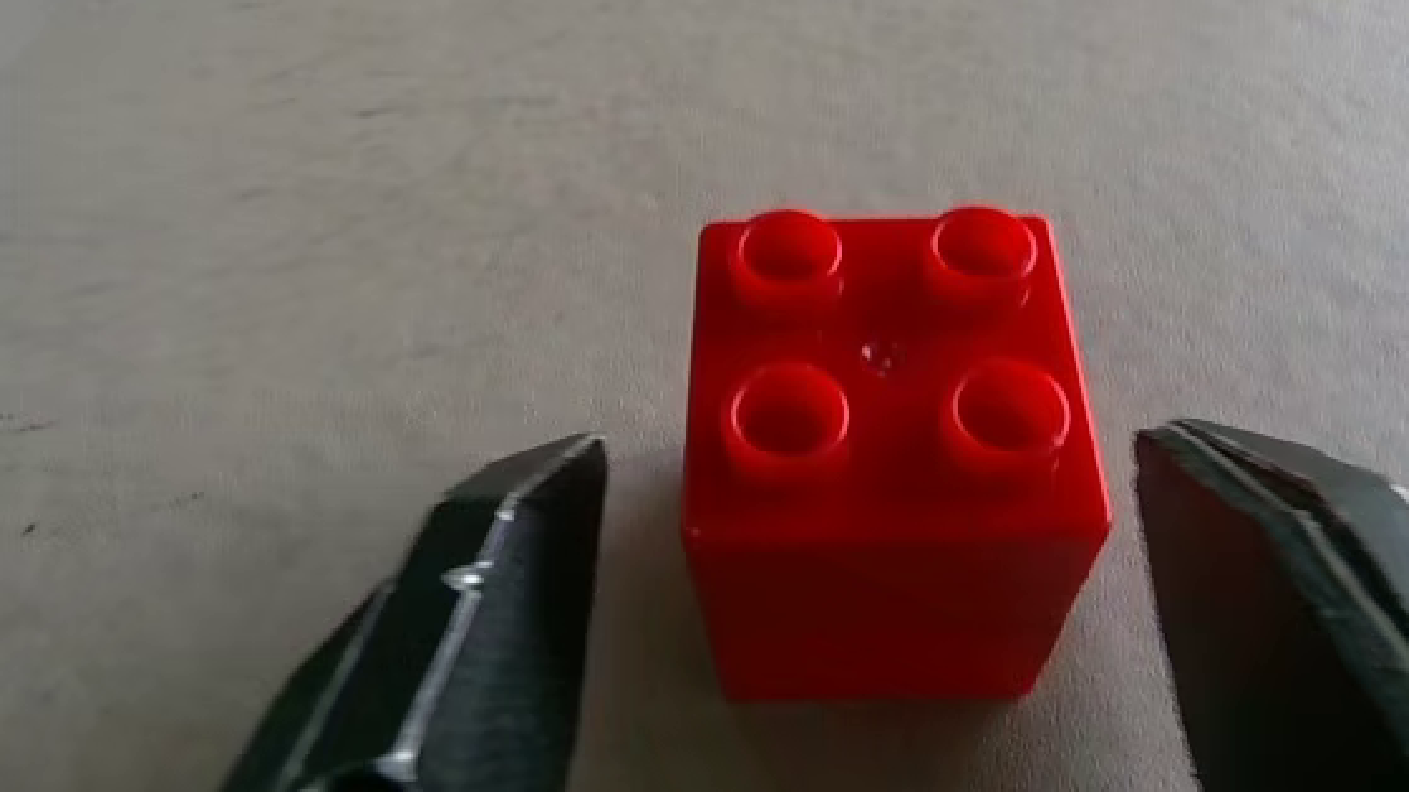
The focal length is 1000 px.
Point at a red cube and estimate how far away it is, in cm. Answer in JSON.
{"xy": [898, 500], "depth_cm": 8.0}
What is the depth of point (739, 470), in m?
0.080
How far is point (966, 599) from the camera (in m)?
0.085
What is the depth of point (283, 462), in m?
0.120
